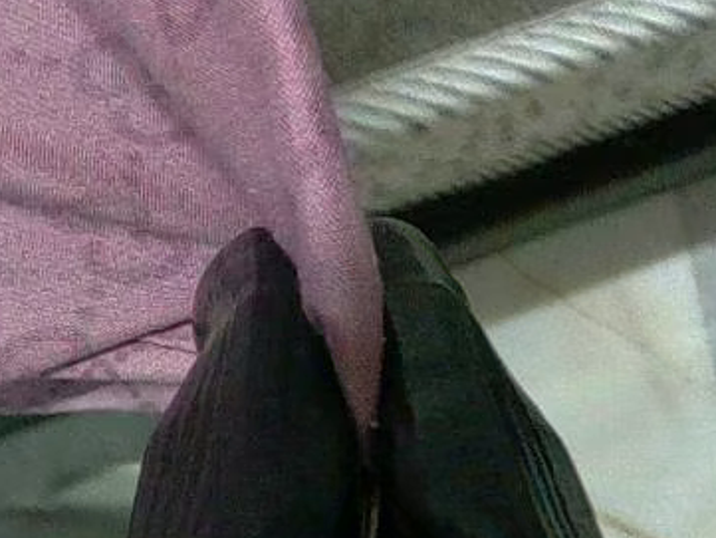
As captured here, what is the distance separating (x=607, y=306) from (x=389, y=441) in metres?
0.516

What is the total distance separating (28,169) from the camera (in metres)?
0.108

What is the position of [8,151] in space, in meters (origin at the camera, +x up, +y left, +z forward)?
(0.016, 0.048, 0.106)

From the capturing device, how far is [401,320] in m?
0.067

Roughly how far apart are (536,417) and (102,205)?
0.071 meters

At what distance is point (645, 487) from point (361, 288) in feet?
1.689

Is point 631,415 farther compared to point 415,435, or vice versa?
point 631,415

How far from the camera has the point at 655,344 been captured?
554mm

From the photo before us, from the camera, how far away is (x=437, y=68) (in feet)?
0.526

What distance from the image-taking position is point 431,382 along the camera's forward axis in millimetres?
64

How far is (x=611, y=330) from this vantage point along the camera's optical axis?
21.72 inches

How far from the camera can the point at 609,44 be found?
0.587 feet

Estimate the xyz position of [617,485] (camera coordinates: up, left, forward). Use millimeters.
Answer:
(-131, -156, 532)

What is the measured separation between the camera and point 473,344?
6.6cm

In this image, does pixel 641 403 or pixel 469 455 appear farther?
pixel 641 403

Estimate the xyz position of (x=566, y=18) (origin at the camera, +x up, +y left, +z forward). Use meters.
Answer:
(0.051, -0.042, 0.169)

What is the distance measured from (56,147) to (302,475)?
68 mm

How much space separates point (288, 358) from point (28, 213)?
66mm

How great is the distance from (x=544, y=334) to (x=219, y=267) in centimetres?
49.2

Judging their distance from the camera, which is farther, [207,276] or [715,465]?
[715,465]

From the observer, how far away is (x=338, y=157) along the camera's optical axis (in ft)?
0.223
